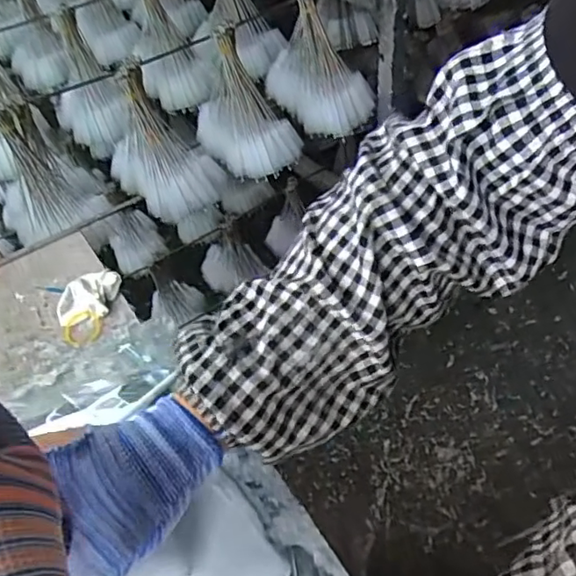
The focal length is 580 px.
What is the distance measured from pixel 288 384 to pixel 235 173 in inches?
21.70

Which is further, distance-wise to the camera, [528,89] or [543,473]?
[543,473]

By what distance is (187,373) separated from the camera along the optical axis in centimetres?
31.4

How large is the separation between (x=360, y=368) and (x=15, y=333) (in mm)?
296

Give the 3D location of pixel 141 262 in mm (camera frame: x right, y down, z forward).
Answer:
(-307, -54, 1222)

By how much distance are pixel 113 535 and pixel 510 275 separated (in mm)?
256

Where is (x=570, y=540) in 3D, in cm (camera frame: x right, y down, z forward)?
(18.1, 16.2, 37.3)

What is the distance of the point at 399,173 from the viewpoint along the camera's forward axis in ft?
1.096

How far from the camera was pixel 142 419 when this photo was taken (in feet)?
0.993

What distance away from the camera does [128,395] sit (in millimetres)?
420

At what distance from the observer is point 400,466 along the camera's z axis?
1078 millimetres

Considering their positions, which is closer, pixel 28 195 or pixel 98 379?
pixel 98 379

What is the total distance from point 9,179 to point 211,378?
69.6 cm

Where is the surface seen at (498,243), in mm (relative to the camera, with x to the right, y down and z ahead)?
(118, -25, 326)

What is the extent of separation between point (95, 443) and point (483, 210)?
235 millimetres

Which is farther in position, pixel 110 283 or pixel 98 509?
pixel 110 283

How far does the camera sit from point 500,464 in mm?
1063

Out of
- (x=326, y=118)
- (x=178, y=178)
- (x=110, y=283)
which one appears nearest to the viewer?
(x=110, y=283)

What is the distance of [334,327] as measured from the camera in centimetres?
33.4

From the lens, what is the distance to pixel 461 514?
1.011 meters

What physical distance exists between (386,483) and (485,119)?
88.3cm

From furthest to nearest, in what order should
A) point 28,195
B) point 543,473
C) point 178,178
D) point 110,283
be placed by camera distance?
1. point 543,473
2. point 178,178
3. point 28,195
4. point 110,283

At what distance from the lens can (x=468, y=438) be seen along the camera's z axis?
43.59 inches
